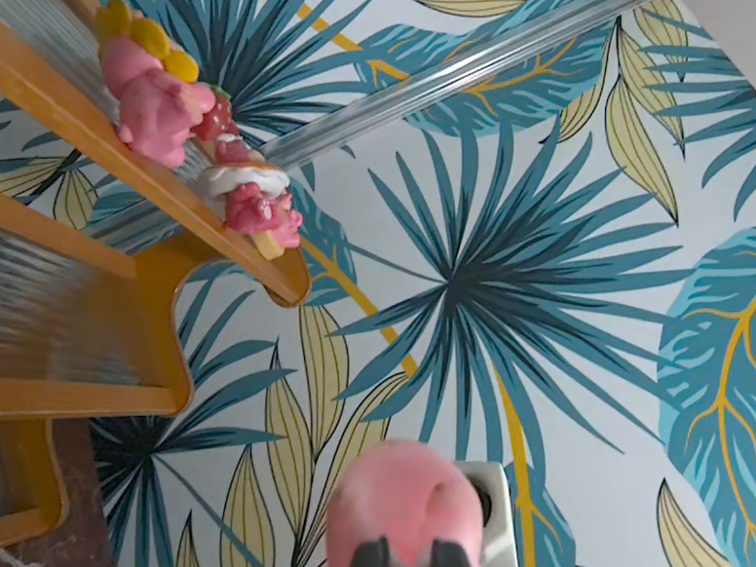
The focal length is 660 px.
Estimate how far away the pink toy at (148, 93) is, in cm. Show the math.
True size ≈ 3.2 cm
Edge pixels: (121, 138), (164, 68)
Size in pixels = √((164 - 121)² + (138 - 68)²) = 82 px
Distance from the camera = focal length × true size / size in pixels = 660 × 3.2 / 82 = 25.8 cm
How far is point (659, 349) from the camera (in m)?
0.76
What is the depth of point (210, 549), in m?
0.73
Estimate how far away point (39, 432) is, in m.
0.59
